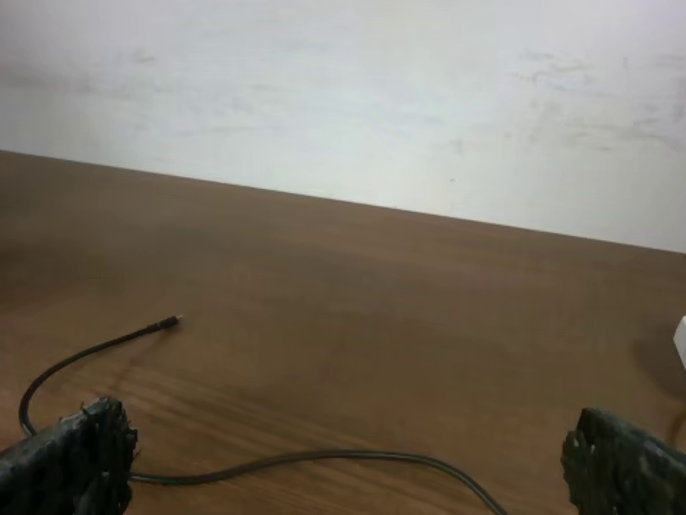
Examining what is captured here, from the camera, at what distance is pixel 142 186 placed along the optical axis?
2.297 ft

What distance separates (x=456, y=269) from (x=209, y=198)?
367 millimetres

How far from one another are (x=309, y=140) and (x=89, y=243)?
30.3cm

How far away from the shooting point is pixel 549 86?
0.51m

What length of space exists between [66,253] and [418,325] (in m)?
0.39

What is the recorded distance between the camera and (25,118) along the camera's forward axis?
79.3 centimetres

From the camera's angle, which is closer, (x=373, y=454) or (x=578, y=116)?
(x=373, y=454)

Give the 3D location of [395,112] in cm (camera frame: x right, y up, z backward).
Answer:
(6.6, 18.4, -58.4)

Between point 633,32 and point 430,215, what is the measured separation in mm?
300

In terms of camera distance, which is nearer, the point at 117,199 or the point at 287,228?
the point at 287,228

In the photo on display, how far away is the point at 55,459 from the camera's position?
0.239 feet

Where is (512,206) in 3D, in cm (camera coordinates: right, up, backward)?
(21.8, 6.5, -58.9)

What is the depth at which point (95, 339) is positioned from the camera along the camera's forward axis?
0.39 metres

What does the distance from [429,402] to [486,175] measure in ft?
1.14

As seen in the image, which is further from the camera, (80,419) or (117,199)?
(117,199)

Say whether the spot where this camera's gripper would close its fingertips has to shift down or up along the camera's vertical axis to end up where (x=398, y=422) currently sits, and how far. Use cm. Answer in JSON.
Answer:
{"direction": "down", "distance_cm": 7.8}

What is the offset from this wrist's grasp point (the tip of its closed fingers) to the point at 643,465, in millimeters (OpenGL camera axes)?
(45, 2, 24)

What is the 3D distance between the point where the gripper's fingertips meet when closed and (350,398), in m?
0.25

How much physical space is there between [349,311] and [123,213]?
36.4cm

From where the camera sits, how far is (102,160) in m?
0.78

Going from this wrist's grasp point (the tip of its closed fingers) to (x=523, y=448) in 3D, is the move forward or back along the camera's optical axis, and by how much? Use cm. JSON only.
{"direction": "forward", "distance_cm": 20.3}

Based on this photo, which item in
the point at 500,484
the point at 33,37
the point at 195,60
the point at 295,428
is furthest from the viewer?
the point at 33,37

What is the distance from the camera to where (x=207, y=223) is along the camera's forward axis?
59.3cm

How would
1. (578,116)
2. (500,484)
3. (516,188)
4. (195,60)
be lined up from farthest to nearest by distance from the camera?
(195,60) > (516,188) > (578,116) > (500,484)

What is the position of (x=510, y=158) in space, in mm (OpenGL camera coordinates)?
(207, 122, -563)

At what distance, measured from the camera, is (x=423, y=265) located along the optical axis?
1.668 ft

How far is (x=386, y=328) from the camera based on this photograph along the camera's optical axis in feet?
1.34
